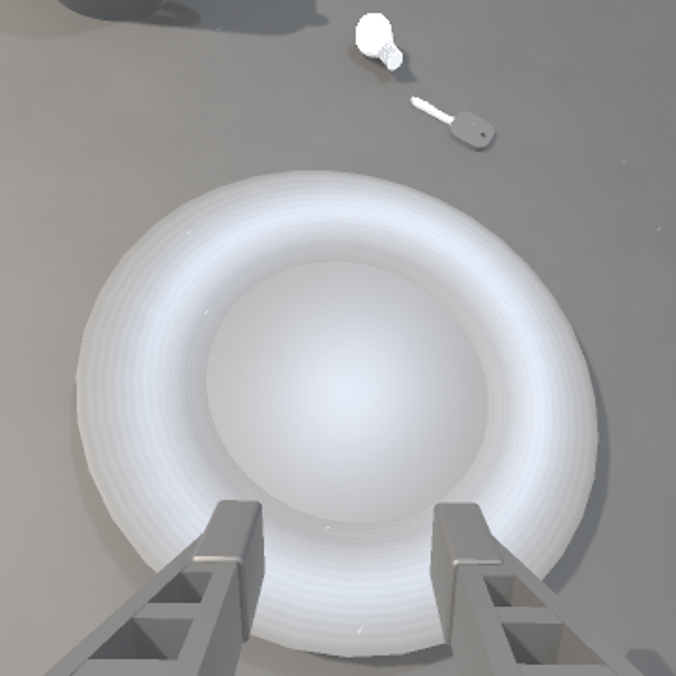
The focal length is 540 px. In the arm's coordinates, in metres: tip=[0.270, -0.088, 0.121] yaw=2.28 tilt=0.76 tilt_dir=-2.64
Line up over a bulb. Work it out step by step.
Bulb: pixel (377, 40)
Spot straight below the gripper: (295, 580)
Error right in the picture ≈ 0.034 m
Error up in the picture ≈ 0.324 m
Picture right, in the arm's axes = (cos(yaw), sin(yaw)) = (cos(2.28), sin(2.28)) = (-0.651, 0.759)
Picture up, in the arm's axes = (-sin(yaw), cos(yaw)) = (-0.759, -0.651)
Move = error right * picture right + error up * picture up = 0.034 * (-0.651, 0.759) + 0.324 * (-0.759, -0.651) = (-0.268, -0.185) m
Goal = tip + move = (0.270, -0.088) + (-0.268, -0.185) = (0.002, -0.273) m
Distance to move = sqrt((-0.268)^2 + (-0.185)^2) = 0.326 m
Lined up to begin with (within 0.02 m)? 0.326 >= 0.02, so no
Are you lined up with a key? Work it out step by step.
Key: pixel (461, 126)
Spot straight below the gripper: (295, 580)
Error right in the picture ≈ 0.092 m
Error up in the picture ≈ 0.278 m
Picture right, in the arm's axes = (cos(yaw), sin(yaw)) = (cos(2.28), sin(2.28)) = (-0.651, 0.759)
Picture up, in the arm's axes = (-sin(yaw), cos(yaw)) = (-0.759, -0.651)
Move = error right * picture right + error up * picture up = 0.092 * (-0.651, 0.759) + 0.278 * (-0.759, -0.651) = (-0.271, -0.111) m
Goal = tip + move = (0.270, -0.088) + (-0.271, -0.111) = (-0.001, -0.199) m
Distance to move = sqrt((-0.271)^2 + (-0.111)^2) = 0.293 m
Lined up (within 0.02 m)? 0.293 >= 0.02, so no
